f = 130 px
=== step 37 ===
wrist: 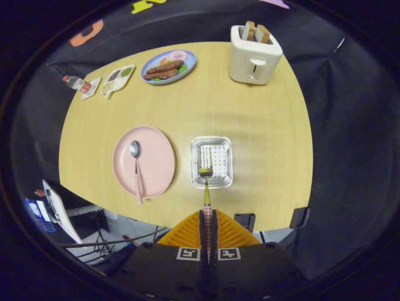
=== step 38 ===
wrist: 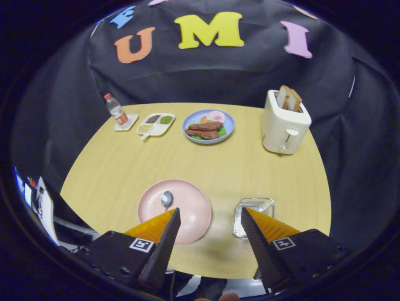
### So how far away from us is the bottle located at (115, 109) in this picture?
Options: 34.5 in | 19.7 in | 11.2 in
19.7 in

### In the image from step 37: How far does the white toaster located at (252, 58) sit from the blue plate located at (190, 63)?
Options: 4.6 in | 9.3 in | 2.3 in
9.3 in

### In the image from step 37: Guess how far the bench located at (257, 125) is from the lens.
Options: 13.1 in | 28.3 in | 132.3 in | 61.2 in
13.1 in

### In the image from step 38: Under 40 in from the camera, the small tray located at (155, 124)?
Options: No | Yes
Yes

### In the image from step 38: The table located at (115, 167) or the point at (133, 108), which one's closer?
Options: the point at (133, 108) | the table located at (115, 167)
the table located at (115, 167)

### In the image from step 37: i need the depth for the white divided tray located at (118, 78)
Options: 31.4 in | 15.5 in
15.5 in

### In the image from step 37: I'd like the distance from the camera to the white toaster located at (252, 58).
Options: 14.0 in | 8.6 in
8.6 in

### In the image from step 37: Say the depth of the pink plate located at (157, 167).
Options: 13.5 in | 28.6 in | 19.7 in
13.5 in

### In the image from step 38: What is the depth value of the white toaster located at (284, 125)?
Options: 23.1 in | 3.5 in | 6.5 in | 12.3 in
12.3 in

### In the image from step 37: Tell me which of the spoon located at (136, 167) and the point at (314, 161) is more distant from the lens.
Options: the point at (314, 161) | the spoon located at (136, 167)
the point at (314, 161)

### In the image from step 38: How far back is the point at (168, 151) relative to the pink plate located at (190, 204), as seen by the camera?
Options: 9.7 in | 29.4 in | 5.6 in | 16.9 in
5.6 in

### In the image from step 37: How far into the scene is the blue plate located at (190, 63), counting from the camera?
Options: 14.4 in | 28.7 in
14.4 in

